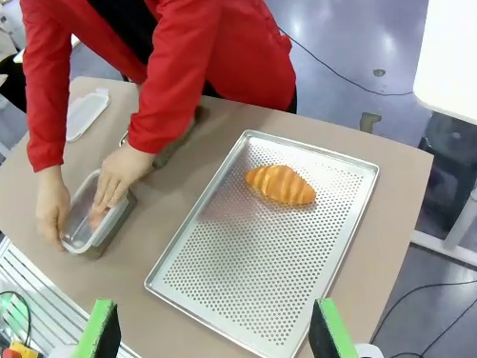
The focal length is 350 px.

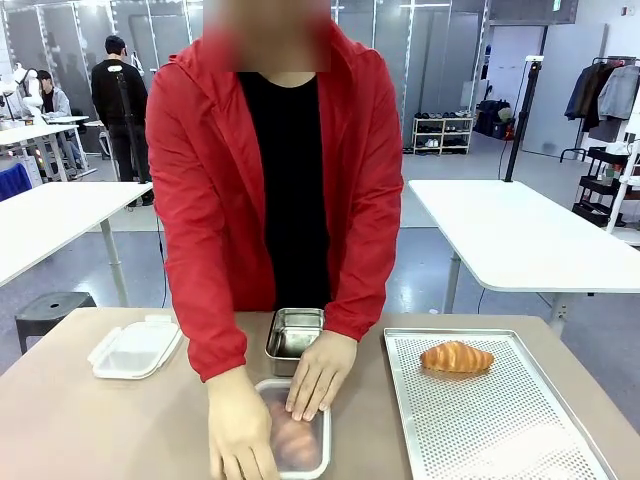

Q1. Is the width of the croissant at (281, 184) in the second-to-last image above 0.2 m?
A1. No

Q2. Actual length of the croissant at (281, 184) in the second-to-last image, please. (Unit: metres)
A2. 0.120 m

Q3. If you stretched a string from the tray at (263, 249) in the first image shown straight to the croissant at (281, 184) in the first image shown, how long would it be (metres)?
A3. 0.123 m

